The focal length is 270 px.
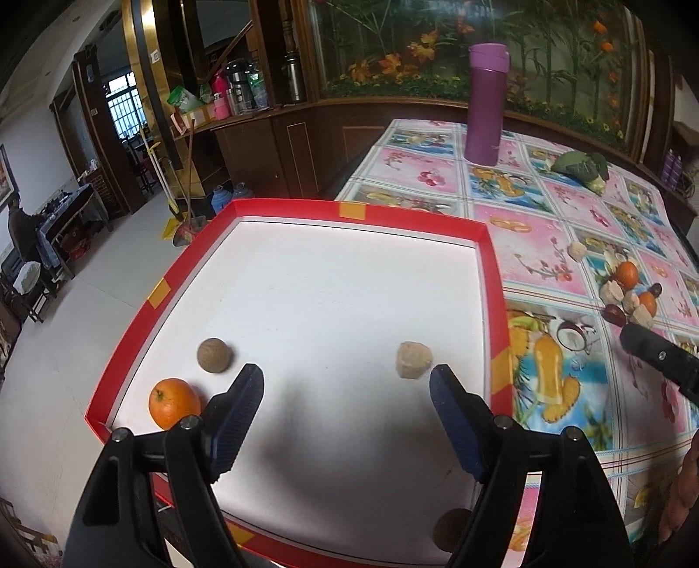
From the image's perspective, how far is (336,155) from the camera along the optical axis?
134.1 centimetres

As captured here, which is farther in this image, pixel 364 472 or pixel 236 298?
pixel 236 298

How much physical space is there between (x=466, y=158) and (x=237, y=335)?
444mm

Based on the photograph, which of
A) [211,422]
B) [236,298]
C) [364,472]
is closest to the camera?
[211,422]

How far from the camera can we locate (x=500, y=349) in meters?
0.145

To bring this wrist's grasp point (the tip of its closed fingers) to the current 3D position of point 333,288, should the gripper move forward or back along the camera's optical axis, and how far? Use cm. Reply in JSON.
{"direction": "forward", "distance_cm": 7.5}

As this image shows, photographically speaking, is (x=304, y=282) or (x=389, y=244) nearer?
(x=304, y=282)

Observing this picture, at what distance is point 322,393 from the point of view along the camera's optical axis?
152 mm

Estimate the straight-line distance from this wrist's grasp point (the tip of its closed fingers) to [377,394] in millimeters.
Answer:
36

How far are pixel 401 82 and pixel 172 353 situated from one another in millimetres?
1380

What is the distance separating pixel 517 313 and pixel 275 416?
0.630 ft

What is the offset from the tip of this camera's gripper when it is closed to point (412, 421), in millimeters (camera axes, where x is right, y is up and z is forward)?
(37, -37, 8)

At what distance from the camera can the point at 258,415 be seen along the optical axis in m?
0.143

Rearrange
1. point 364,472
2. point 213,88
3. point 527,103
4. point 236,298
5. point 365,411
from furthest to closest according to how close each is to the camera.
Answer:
point 213,88 > point 527,103 > point 236,298 > point 365,411 > point 364,472

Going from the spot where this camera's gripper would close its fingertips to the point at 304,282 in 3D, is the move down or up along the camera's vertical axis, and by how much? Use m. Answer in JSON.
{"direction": "up", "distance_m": 0.045}

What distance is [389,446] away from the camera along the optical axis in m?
0.130

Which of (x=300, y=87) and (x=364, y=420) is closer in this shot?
(x=364, y=420)

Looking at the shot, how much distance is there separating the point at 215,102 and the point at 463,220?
1.708m

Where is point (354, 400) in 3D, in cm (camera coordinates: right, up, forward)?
(0.4, -6.1, 14.9)

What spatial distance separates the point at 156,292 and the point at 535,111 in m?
1.496

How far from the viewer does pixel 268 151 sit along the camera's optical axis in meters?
1.261

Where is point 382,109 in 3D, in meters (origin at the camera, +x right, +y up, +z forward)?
(0.170, 0.886, 1.060)

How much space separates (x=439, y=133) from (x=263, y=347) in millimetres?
544

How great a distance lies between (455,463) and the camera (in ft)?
0.393

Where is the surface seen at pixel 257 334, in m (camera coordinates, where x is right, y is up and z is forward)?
(-0.063, -0.028, 0.181)

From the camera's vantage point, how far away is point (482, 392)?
0.479ft

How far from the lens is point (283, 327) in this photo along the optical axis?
18.4 centimetres
